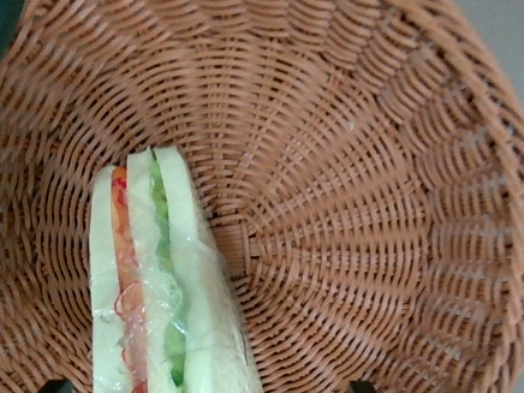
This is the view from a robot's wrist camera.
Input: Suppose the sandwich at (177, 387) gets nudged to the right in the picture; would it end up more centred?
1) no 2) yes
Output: 2) yes
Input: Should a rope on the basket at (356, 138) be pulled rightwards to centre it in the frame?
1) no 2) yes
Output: 1) no
